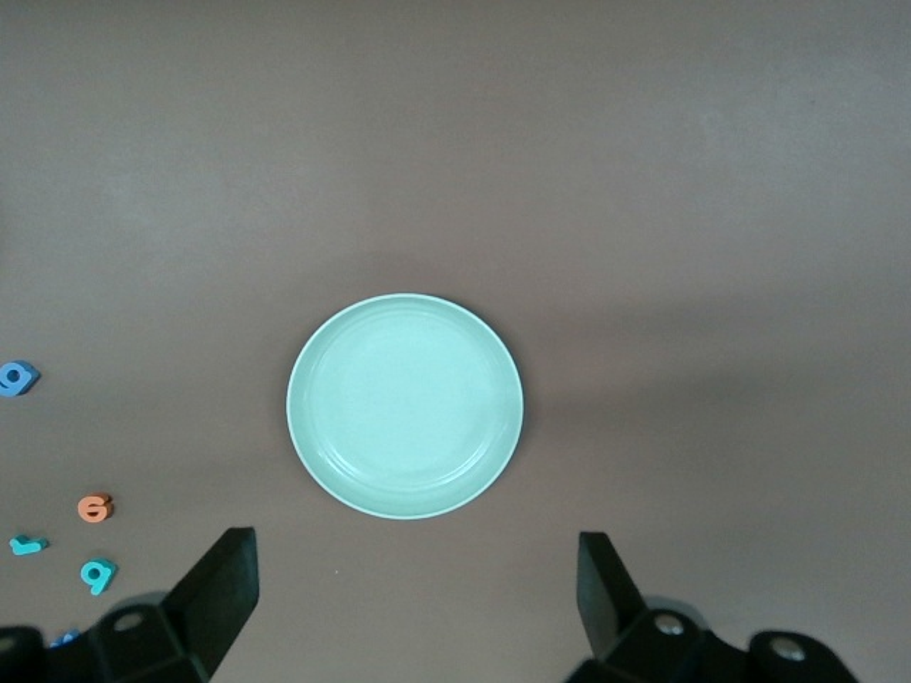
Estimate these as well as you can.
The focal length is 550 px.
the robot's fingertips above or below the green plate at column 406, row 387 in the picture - below
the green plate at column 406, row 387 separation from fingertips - 12.7 inches
